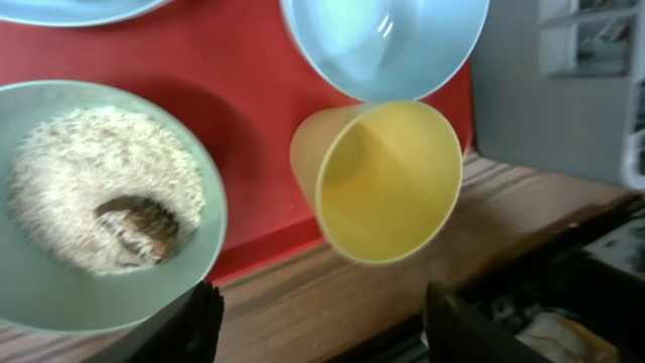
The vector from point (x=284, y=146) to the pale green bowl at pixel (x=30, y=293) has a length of 15.5 centimeters.
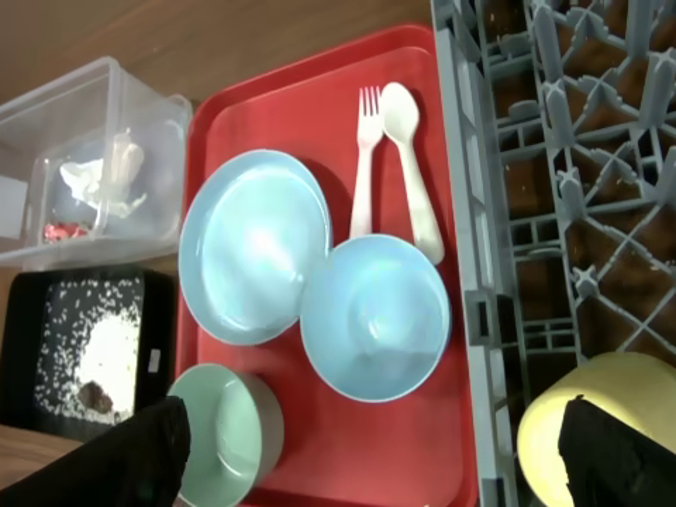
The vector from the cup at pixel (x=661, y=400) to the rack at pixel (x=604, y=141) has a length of 19.2 centimeters.
